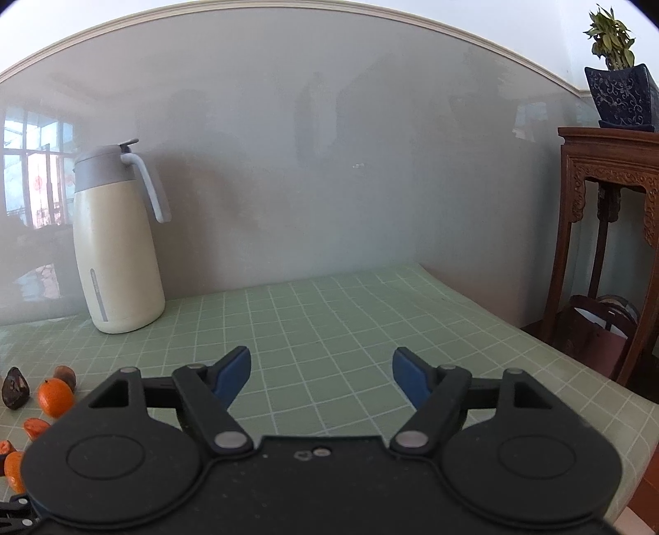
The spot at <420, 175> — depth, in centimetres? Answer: 56 centimetres from the camera.
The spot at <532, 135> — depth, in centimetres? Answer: 62 centimetres from the camera.
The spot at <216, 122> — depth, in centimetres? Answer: 44 centimetres from the camera.
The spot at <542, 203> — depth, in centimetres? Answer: 69 centimetres from the camera.
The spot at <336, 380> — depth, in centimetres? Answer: 27 centimetres from the camera.
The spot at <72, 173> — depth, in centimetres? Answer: 38 centimetres from the camera.
